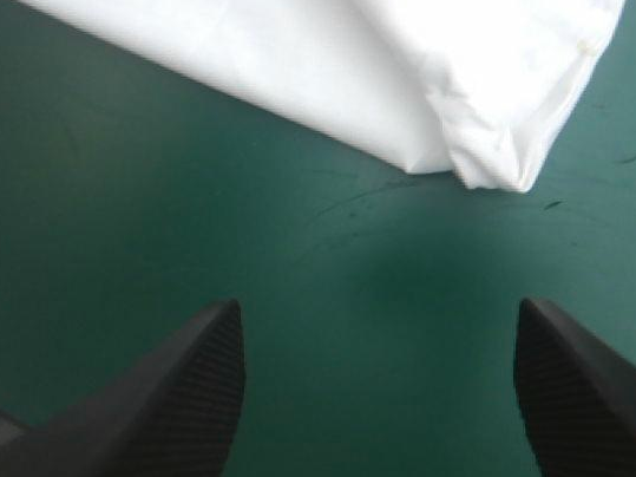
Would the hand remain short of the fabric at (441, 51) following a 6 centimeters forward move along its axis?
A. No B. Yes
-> B. Yes
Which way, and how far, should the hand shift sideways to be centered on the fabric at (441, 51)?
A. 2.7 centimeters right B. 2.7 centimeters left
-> A. 2.7 centimeters right
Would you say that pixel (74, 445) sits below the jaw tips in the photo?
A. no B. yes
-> B. yes
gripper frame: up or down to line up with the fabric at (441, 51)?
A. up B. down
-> A. up
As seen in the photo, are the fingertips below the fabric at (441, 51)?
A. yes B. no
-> A. yes
